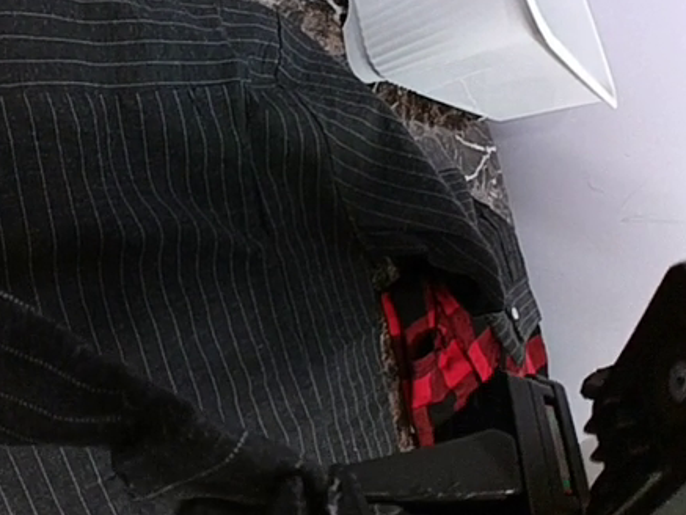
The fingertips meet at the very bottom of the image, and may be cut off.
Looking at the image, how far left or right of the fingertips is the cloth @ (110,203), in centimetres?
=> Probably 9.6 centimetres to the left.
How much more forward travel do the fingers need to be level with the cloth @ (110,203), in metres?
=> Something like 0.163 metres.
